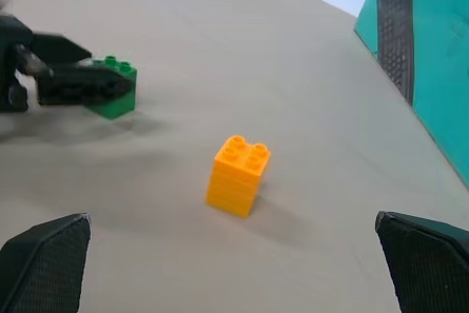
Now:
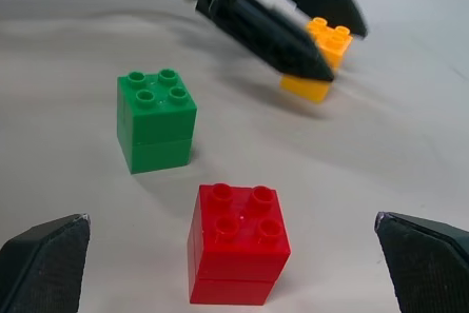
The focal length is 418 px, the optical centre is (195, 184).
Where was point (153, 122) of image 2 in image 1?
hidden
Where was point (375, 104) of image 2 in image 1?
[301, 210]
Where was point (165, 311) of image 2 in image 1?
out of view
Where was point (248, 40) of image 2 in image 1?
moved
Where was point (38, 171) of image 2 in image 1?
out of view
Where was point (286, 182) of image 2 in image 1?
out of view
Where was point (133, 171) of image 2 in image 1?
out of view
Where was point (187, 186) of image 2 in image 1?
out of view
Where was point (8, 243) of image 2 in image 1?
on the gripper
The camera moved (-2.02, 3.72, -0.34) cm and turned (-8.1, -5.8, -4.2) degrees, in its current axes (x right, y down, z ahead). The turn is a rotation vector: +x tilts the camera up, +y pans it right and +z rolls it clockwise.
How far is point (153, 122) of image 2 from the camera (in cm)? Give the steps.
Same point in image 1: hidden, so can't triangulate
Depth by eye ≈ 18.6 cm
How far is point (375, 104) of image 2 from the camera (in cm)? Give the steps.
Same point in image 1: (301, 210)
Lens distortion: small
Without the rotation = (301, 210) rotated by (8.1, 5.8, 4.2) degrees = (347, 160)
Disparity in y = 160 - 104 = 56 px
Pixels from centre = 160 - 184 = -24 px
Depth = (focal length · move down - pixels from centre · move ahead) / disparity = (418 · 3.72 - (-24) · (-0.34)) / 56 = (1554.96 - 8.16) / 56 = 1546.8 / 56 = 27.6 cm
